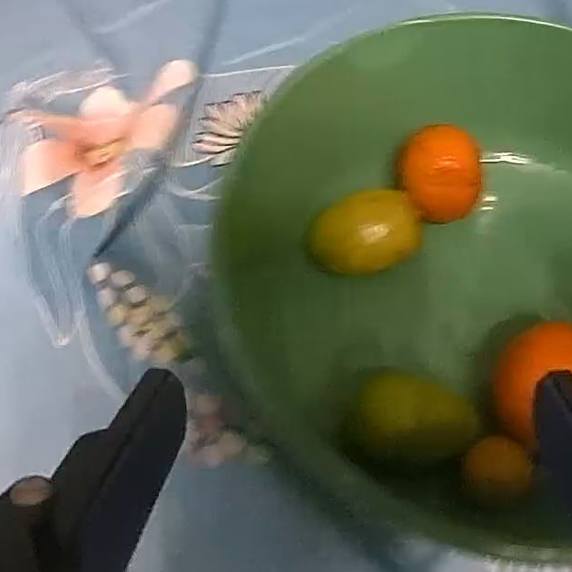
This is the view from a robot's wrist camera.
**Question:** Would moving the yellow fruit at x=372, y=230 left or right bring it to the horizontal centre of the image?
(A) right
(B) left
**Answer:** (B) left

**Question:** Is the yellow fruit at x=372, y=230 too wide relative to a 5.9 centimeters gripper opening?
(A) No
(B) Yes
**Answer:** (A) No

